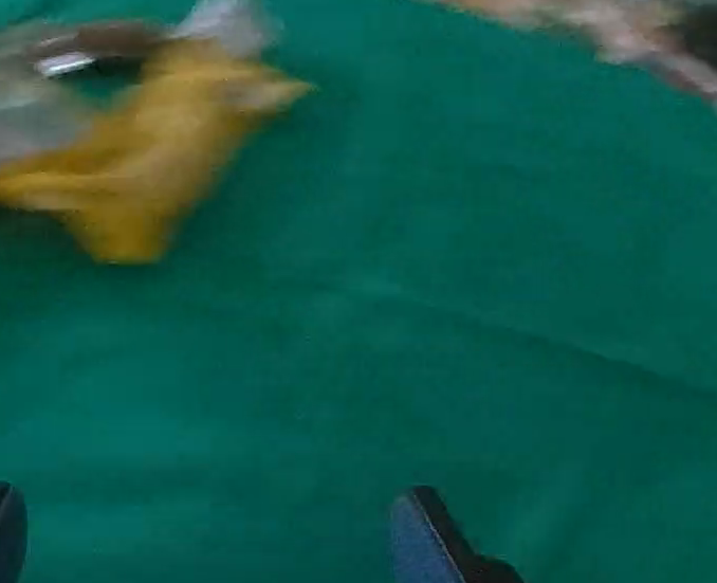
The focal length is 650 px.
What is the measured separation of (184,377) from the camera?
0.605 feet

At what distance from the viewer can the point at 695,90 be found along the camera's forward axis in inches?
31.43

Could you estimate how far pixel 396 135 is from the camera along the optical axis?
314mm

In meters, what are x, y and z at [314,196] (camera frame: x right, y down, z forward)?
(-0.017, -0.038, 0.262)

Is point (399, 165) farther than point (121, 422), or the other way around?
point (399, 165)

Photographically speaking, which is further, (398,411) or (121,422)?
(398,411)

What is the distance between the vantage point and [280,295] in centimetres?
21.8

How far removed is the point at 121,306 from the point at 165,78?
0.125m

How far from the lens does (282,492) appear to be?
16.6 cm

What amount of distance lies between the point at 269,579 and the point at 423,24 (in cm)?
40.4

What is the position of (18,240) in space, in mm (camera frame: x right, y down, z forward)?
(-118, -19, 206)

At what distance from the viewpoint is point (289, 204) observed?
255 millimetres

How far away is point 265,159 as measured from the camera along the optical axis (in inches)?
10.78

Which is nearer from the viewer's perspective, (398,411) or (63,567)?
(63,567)

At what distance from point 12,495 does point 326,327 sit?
0.130m

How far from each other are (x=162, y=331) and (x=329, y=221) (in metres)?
0.086

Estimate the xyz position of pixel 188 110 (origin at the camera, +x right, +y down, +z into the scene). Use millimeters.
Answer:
(-67, -75, 254)

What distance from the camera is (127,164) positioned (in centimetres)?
21.7

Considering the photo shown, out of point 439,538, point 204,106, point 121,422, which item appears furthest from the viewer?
point 204,106

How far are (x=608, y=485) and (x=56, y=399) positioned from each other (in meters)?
0.173

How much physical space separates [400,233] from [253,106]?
92 mm

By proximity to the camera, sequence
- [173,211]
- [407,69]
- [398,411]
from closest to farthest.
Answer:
[398,411]
[173,211]
[407,69]

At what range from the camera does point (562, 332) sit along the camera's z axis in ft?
0.788
